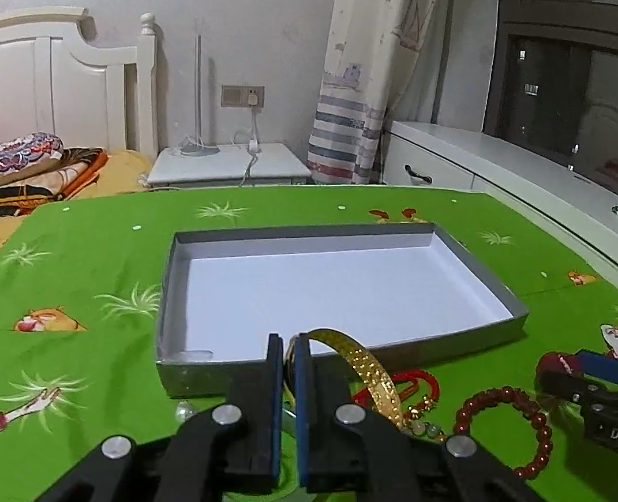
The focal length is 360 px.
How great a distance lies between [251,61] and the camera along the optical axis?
1.258 meters

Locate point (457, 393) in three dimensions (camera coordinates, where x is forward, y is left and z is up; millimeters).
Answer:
(225, -107, -101)

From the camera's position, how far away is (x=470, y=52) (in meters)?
0.954

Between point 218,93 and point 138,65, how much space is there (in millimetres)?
345

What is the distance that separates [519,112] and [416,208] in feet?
2.732

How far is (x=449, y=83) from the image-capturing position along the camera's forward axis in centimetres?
100.0

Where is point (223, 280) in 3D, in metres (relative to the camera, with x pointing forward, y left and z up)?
(0.313, 0.076, -0.027)

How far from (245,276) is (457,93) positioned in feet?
3.426

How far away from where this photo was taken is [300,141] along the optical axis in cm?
148.5

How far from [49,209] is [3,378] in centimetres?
33.1

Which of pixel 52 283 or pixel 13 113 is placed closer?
pixel 52 283

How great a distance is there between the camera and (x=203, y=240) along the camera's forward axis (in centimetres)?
33.4

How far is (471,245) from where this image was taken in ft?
1.412

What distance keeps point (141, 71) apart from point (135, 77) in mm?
37

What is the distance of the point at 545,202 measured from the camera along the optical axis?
50.5cm

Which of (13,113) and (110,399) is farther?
(13,113)

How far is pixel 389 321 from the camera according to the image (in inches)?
11.26

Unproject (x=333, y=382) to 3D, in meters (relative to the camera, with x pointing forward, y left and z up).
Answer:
(0.093, -0.007, -0.036)

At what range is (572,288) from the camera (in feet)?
1.173

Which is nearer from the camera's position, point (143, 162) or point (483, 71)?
point (483, 71)

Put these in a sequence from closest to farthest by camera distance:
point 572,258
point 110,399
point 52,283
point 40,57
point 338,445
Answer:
point 338,445 → point 110,399 → point 52,283 → point 572,258 → point 40,57

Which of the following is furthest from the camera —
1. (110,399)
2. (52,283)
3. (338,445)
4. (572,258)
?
(572,258)

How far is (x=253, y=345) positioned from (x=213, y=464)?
19.2cm
